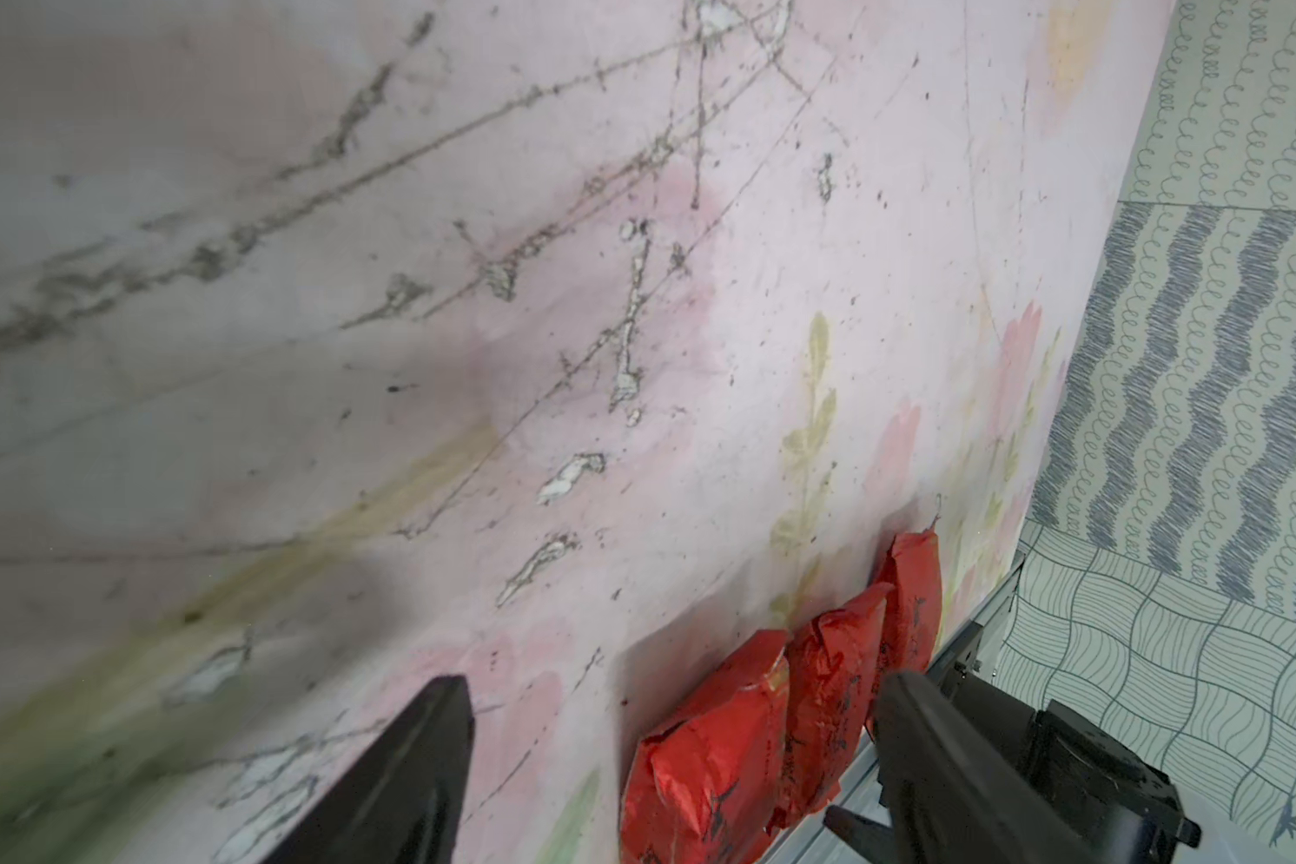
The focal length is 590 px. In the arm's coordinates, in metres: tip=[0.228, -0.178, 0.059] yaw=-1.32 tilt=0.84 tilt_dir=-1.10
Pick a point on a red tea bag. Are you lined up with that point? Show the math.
Red tea bag: pixel (699, 796)
Spot straight below the gripper: (519, 586)
Gap right in the image ~ 0.036 m
Gap up in the image ~ -0.070 m
Image right, in the arm's axes = (cos(yaw), sin(yaw)) = (cos(-1.32), sin(-1.32)) = (0.248, -0.969)
Image up, in the arm's axes = (-sin(yaw), cos(yaw)) = (0.969, 0.248)
Move = gap right * image right + gap up * image up = 0.036 * (0.248, -0.969) + (-0.070) * (0.969, 0.248) = (-0.059, -0.052) m
Goal = tip + move = (0.228, -0.178) + (-0.059, -0.052) = (0.169, -0.230) m
Distance to move = sqrt((-0.059)**2 + (-0.052)**2) = 0.079 m
Lined up (within 0.02 m)? 0.079 >= 0.02, so no
